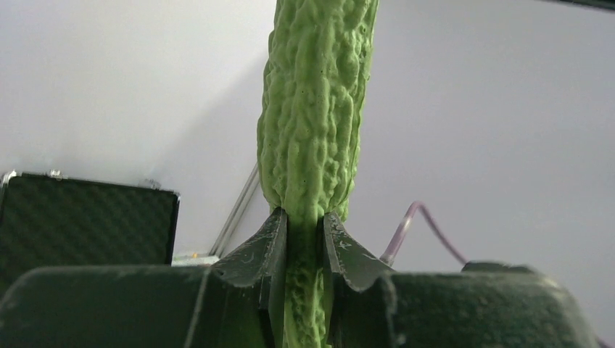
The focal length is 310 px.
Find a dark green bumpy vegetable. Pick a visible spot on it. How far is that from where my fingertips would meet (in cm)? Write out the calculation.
Where the fingertips would meet: pixel (304, 216), depth ≈ 14.9 cm
Dark green bumpy vegetable: pixel (317, 68), depth ≈ 11.8 cm
Ahead = object depth - fingertip depth = 11.8 - 14.9 = -3.1 cm
Right of the fingertips ≈ 0.5 cm
Down from the fingertips ≈ -6.0 cm
Straight-line distance = √(ahead² + right² + down²) = √((-3.1)² + 0.5² + (-6.0)²) = 6.8 cm
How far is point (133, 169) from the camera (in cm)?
64.6
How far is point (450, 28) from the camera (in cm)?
67.4
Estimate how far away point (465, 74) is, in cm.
65.0
